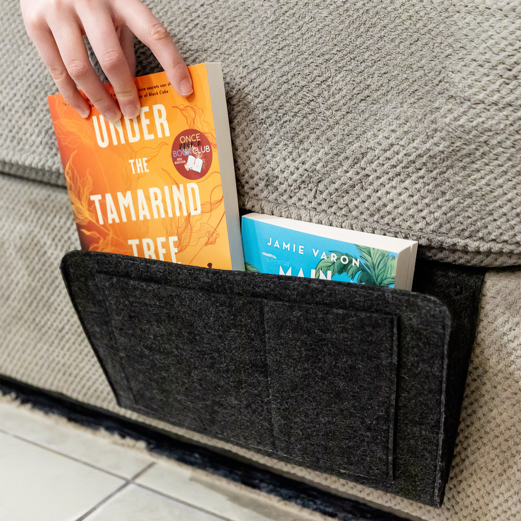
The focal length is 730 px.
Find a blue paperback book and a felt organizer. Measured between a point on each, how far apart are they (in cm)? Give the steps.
Blue paperback book: pixel (326, 253), depth ≈ 55.7 cm
Felt organizer: pixel (289, 360), depth ≈ 55.4 cm
Difference in the image plane ≈ 8.7 cm
Depth difference = 55.7 − 55.4 = 0.3 cm
Straight-line distance = √(difference in the image plane² + depth difference²) = √(8.7² + 0.3²) = 8.7 cm
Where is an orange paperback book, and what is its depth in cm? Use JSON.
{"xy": [156, 174], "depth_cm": 60.9}
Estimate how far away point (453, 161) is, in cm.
52.3
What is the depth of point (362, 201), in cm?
55.8
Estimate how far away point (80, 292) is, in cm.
64.7
